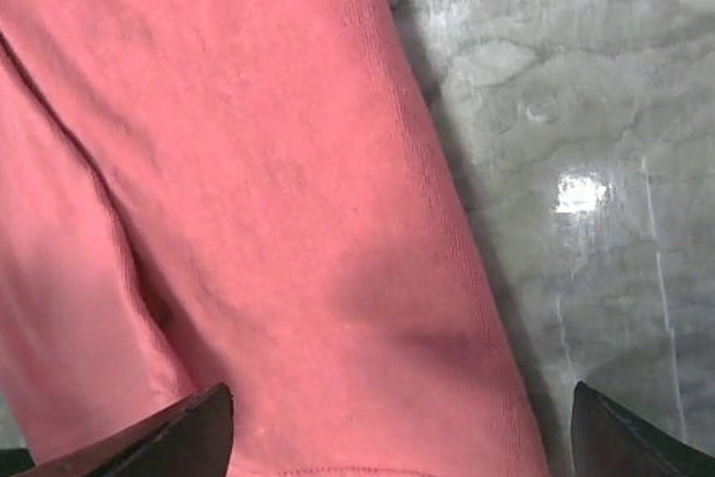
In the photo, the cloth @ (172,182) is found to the left of the gripper.
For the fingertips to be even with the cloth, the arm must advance 5.7 cm.
